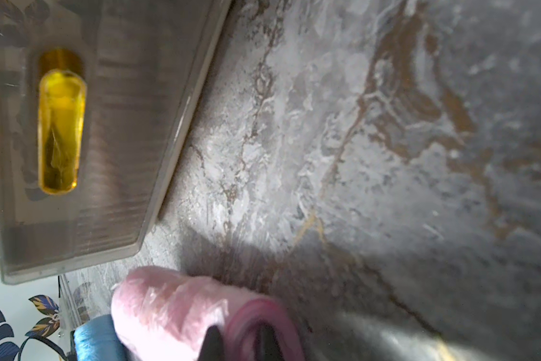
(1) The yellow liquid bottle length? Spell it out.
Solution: Two inches.
